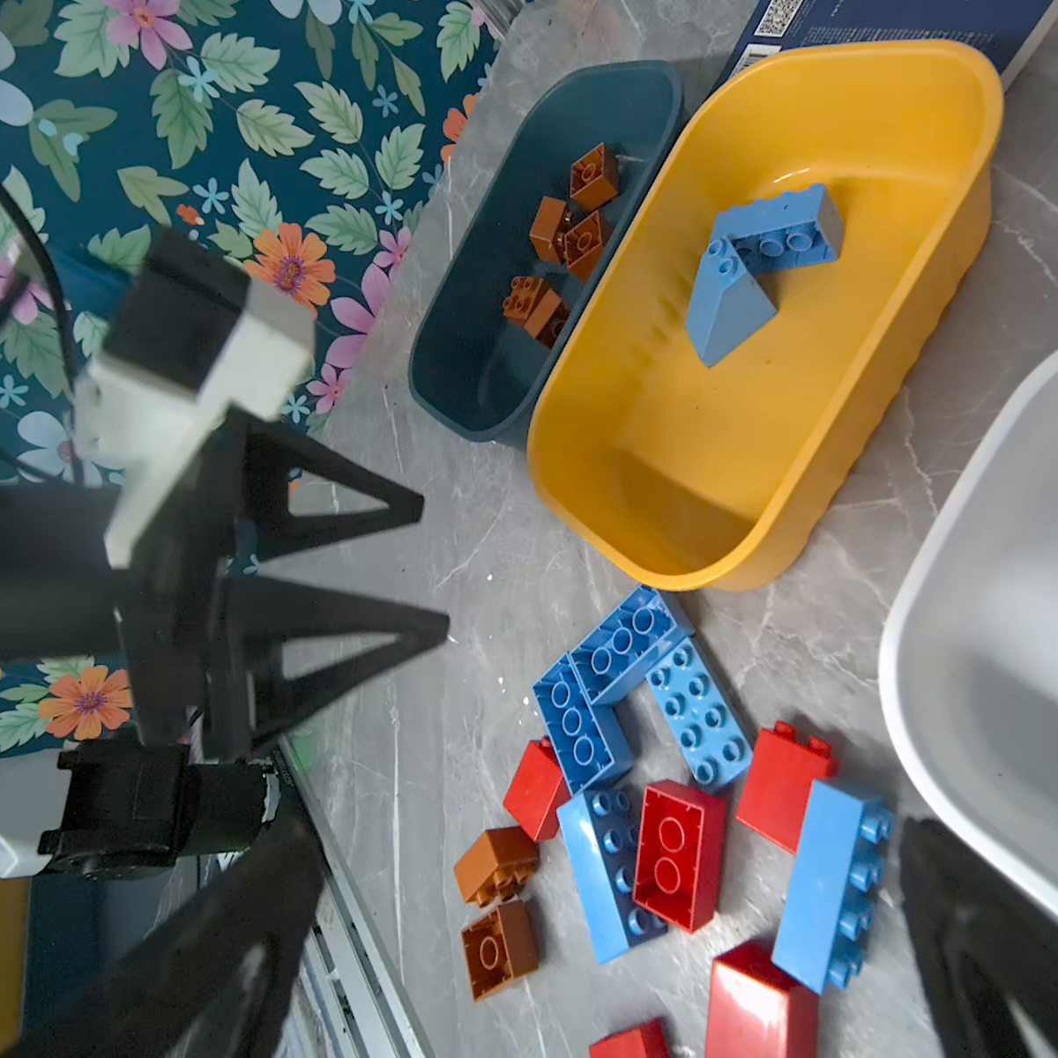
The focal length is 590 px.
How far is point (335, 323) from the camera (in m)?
0.741
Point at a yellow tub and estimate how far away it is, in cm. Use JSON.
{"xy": [689, 460], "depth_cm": 33.5}
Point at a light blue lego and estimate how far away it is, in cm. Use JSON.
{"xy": [848, 821], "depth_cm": 21.6}
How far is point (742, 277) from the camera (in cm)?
30.4
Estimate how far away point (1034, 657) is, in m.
0.217
